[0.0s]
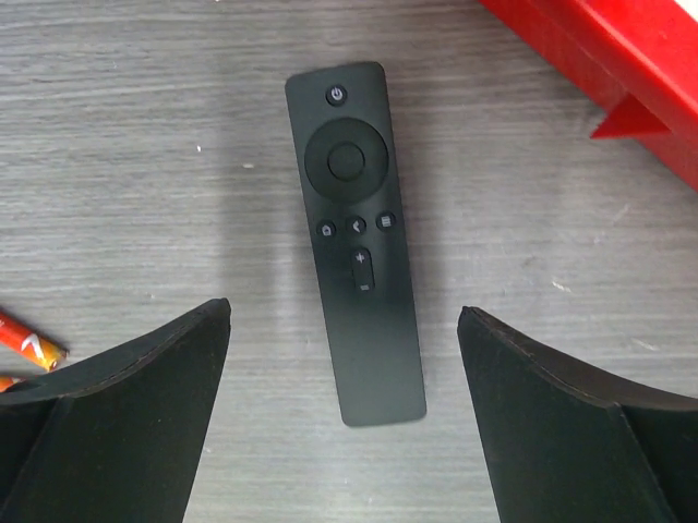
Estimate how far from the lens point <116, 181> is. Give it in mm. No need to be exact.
181
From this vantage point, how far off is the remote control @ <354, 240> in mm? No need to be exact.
170
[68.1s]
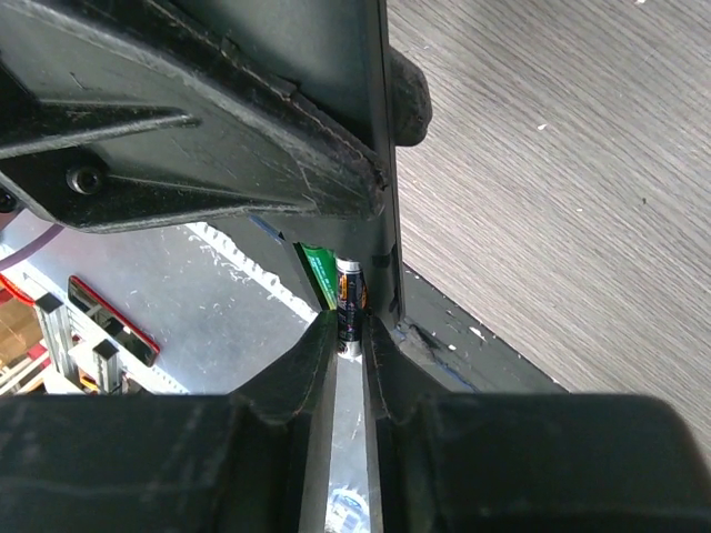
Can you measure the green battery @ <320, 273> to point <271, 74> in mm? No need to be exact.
68
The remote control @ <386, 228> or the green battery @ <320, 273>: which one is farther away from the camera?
green battery
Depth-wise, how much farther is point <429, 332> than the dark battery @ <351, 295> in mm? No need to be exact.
208
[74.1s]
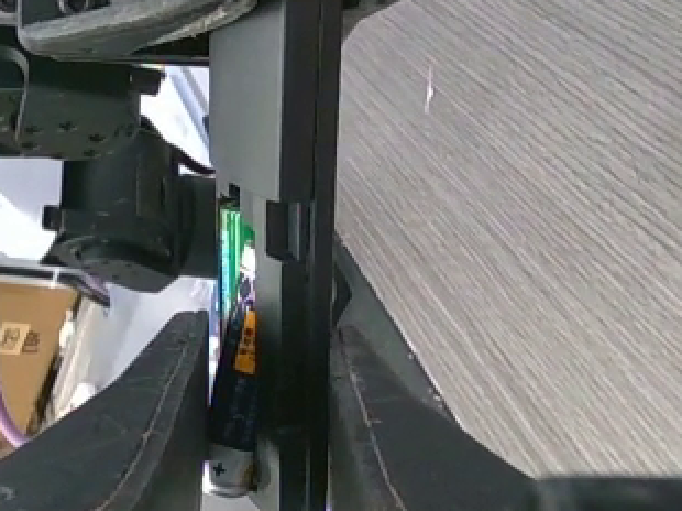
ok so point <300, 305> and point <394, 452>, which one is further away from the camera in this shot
point <300, 305>
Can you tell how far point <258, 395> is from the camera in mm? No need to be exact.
134
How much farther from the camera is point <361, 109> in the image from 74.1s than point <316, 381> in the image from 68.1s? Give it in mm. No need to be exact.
392
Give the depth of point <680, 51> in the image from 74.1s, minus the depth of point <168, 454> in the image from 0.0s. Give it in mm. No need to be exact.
201
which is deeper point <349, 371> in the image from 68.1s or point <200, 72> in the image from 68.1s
point <349, 371> in the image from 68.1s
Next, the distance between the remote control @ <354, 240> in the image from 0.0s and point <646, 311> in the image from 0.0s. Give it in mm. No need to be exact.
132
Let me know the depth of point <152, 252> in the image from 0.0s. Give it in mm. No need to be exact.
188
